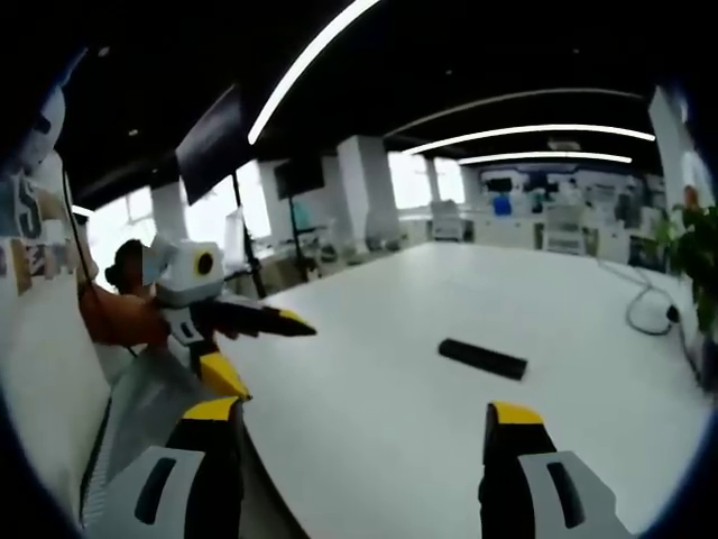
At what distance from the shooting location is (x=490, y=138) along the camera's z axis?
373.7cm

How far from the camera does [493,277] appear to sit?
658mm

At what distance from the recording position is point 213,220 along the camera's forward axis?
9.334ft

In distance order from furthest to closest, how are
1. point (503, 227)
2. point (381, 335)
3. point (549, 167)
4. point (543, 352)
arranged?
point (549, 167), point (503, 227), point (381, 335), point (543, 352)

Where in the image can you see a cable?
(645,303)

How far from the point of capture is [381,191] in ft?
12.284

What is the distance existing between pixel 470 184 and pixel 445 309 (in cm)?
505.9

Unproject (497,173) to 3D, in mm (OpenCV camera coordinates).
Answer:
(2783, -2328, 3862)

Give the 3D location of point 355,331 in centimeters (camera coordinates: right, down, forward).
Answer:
(-1.3, 9.4, 49.7)

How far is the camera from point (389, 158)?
3.891m

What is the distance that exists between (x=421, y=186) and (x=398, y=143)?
1.003 meters

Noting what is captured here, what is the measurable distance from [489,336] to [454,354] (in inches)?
4.01

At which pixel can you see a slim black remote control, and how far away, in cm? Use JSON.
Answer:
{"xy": [482, 358], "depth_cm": 31.6}

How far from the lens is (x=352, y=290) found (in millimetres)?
753

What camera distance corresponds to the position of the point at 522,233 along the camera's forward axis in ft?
7.169

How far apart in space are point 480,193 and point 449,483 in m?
5.332

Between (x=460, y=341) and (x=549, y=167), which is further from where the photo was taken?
(x=549, y=167)

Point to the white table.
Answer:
[585, 303]

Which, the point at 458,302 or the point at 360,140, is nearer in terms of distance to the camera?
the point at 458,302

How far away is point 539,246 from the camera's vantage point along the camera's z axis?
2.063 m

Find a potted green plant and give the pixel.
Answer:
(696,259)
